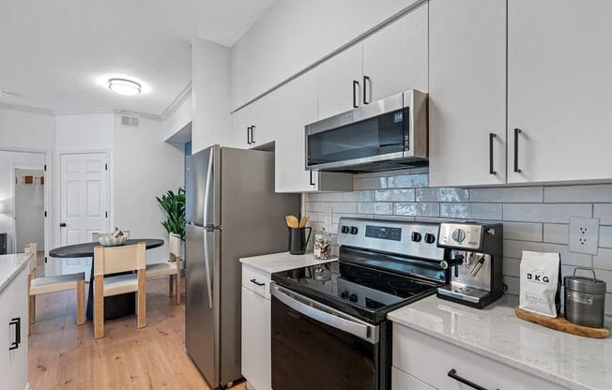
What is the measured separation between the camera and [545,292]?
40.4 inches

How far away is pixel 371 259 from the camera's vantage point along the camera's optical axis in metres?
1.80

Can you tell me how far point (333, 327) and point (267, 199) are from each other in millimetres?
1217

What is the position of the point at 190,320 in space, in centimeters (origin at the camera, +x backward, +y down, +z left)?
(-246, 101, 93)

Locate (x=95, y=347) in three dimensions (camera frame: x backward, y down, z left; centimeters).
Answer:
(-274, 137, 189)

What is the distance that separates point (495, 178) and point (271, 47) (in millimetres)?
1892

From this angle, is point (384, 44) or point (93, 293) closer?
point (384, 44)

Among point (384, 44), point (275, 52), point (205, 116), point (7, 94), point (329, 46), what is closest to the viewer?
point (384, 44)

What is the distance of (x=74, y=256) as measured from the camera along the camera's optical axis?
3066 mm

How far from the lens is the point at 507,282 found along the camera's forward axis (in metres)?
1.31

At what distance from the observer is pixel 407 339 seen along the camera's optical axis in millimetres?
1070

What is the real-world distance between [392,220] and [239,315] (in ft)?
4.14

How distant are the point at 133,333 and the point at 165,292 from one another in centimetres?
137

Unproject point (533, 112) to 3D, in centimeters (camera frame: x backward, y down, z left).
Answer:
(-100, -27, -74)

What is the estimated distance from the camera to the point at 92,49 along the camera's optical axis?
9.93ft

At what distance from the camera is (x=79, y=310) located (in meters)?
3.20

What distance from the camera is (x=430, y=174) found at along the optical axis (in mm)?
1294

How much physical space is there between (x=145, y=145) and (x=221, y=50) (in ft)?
10.5

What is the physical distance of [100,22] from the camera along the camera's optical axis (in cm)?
256

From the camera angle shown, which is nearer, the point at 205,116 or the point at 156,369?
the point at 156,369

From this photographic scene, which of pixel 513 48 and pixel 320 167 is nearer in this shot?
pixel 513 48

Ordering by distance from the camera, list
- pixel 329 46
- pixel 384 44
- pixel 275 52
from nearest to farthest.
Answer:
pixel 384 44 → pixel 329 46 → pixel 275 52

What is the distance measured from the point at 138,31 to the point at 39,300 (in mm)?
3672
